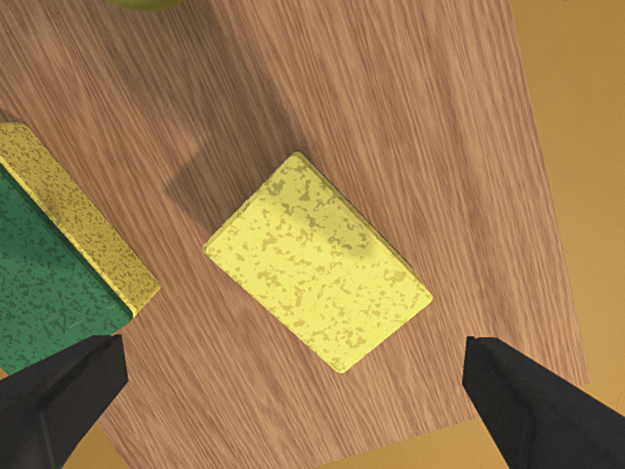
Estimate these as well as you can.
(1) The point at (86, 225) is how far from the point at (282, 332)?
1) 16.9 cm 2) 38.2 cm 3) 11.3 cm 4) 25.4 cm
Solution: 3
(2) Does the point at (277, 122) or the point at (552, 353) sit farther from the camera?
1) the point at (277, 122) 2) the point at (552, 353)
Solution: 2
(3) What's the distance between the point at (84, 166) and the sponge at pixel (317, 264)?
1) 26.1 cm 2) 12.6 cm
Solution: 2
